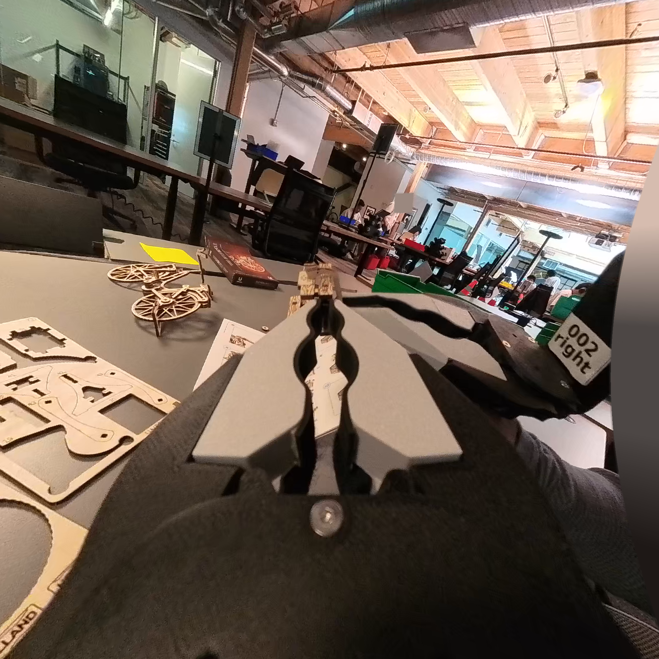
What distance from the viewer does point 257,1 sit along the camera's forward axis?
11.827 ft

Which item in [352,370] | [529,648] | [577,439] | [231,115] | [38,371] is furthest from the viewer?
[231,115]

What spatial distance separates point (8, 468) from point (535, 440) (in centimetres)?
34.3

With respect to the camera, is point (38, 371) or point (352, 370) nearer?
point (352, 370)

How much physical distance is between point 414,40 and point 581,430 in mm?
3872

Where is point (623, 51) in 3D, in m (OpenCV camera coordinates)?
(3.146, -2.969, 2.958)

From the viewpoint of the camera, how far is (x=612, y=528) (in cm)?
20.6

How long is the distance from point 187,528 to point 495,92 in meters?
5.645

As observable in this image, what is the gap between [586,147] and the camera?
4.448 meters

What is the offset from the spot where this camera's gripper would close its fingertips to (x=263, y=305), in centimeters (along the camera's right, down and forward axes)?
(-11.1, -2.5, 31.6)

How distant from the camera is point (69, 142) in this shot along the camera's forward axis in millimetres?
1745

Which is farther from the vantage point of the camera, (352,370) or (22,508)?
(22,508)

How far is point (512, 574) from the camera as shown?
0.044 meters

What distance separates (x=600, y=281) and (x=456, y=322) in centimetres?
8.6

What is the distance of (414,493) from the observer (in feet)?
0.191

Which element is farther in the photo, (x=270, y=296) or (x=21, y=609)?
(x=270, y=296)

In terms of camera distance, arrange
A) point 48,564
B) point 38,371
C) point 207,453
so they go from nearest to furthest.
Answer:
point 207,453 < point 48,564 < point 38,371

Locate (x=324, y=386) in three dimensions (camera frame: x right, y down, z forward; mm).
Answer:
(-5, 56, 273)

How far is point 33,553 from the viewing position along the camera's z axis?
12.5cm

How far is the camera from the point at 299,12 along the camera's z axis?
3.547m

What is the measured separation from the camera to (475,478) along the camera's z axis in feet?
0.198

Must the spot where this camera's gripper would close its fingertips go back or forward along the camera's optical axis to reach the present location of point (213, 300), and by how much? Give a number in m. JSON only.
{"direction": "forward", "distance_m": 0.262}

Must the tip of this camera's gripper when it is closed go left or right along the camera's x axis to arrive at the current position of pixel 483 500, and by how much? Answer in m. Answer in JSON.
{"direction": "right", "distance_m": 0.031}

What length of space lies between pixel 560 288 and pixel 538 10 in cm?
422.0

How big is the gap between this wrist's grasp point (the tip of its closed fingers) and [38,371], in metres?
0.225

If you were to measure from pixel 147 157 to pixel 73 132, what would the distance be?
407 mm

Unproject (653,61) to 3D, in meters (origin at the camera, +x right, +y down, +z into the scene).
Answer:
(3.501, -2.896, 2.989)
